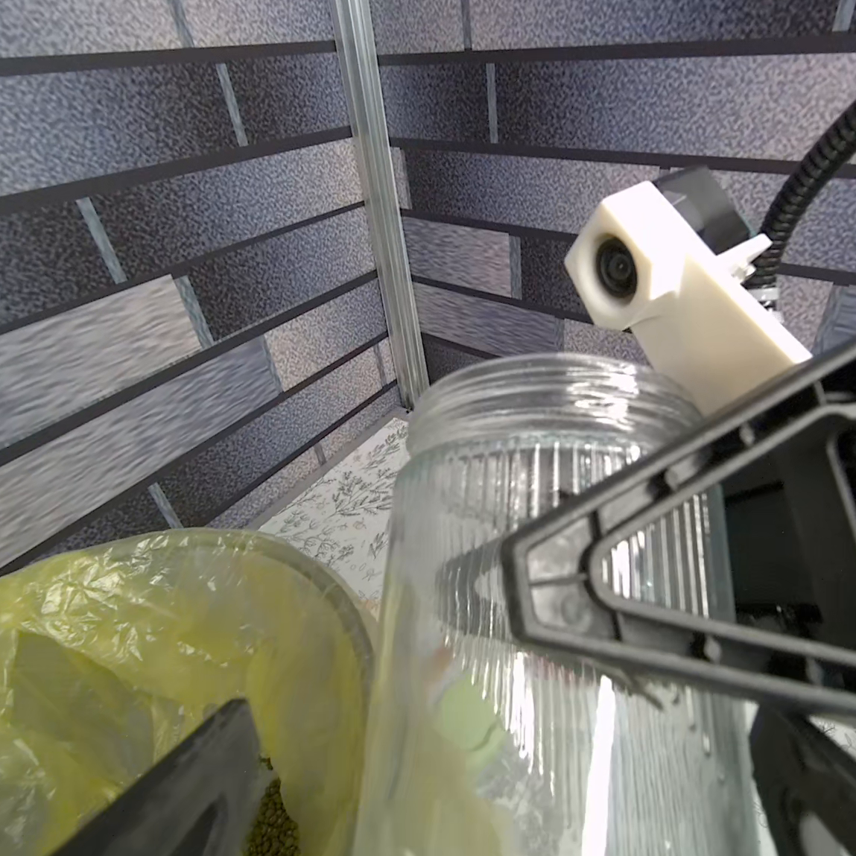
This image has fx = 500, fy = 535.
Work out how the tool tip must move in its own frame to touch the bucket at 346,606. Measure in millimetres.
Left: 69mm / down: 81mm / forward: 108mm
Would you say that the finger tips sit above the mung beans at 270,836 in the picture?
Yes
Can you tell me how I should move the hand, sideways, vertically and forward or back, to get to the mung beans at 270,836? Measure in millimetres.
Left: 136mm / down: 249mm / forward: 104mm
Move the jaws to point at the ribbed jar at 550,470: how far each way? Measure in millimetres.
Right: 9mm / up: 44mm
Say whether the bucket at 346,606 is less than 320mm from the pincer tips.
Yes
